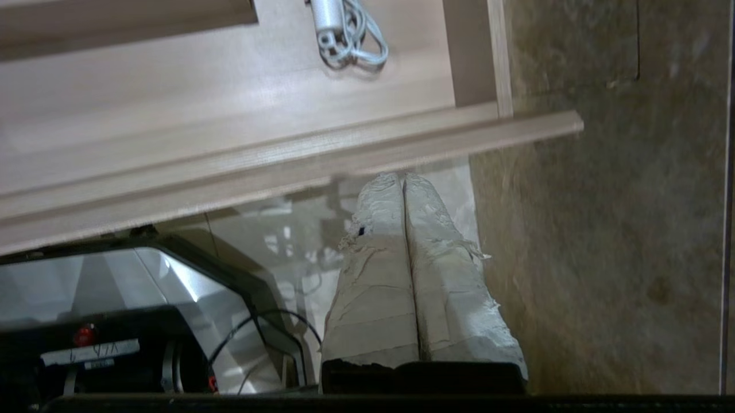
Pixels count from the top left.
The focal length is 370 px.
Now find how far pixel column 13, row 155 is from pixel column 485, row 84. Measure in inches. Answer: Close to 22.9 inches.
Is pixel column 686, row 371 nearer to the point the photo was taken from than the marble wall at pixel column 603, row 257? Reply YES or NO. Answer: YES
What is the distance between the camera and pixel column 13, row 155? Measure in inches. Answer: Estimated at 17.6 inches.
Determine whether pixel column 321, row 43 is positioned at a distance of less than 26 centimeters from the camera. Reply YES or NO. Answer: NO
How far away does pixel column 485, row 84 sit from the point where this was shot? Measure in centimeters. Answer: Estimated at 44.0 centimeters.
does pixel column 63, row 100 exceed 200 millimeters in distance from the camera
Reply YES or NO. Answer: YES
